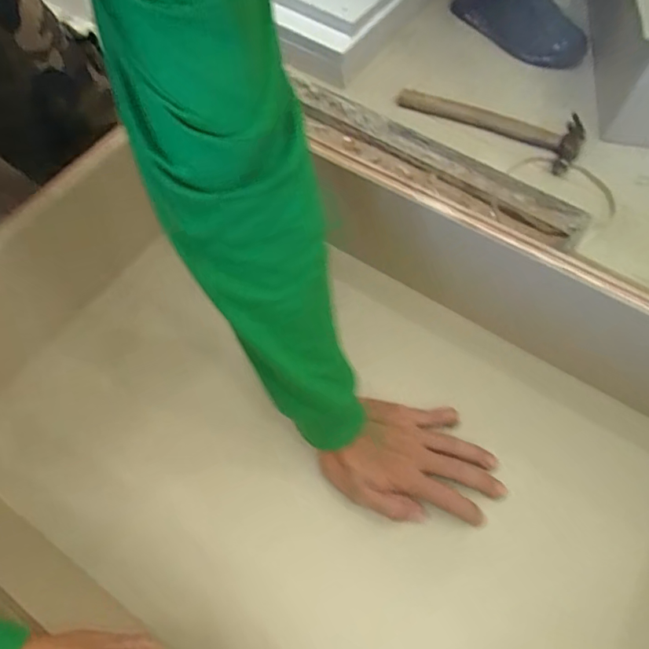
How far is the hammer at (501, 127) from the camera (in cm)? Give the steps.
Edges: (403, 89), (573, 164)
Actual span across the line of sight ≈ 29.1 cm
Span in the image = sqrt((573 - 403)^2 + (164 - 89)^2) = 186 px
Focal length ≈ 480 px
Distance from the camera = focal length * actual span / span in the image = 480 * 29.1 / 186 = 75.1 cm
